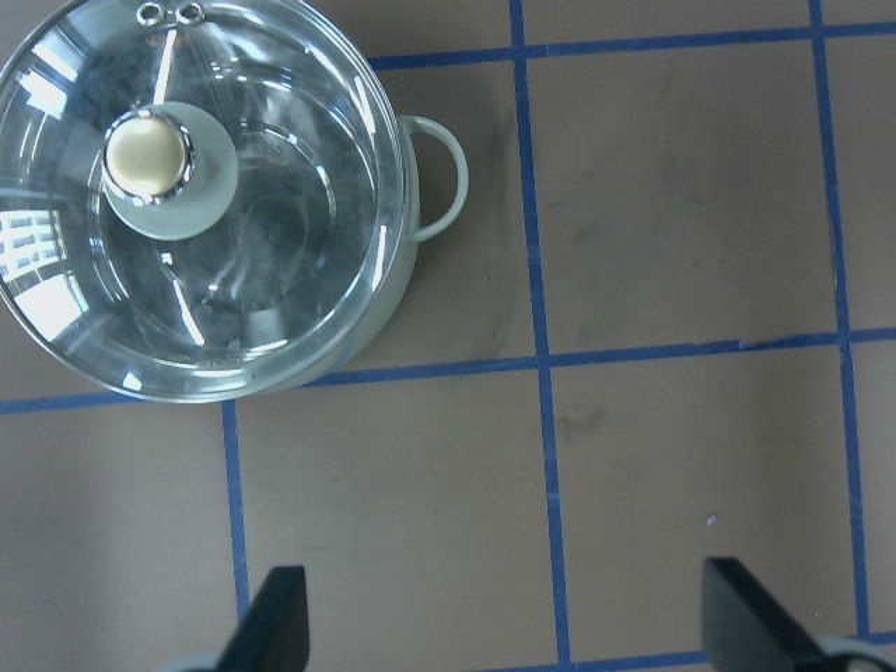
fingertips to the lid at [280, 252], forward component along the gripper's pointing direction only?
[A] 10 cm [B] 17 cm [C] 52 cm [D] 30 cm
D
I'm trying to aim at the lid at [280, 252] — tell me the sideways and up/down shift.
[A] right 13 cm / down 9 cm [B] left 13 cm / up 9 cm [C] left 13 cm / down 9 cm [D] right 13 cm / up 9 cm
B
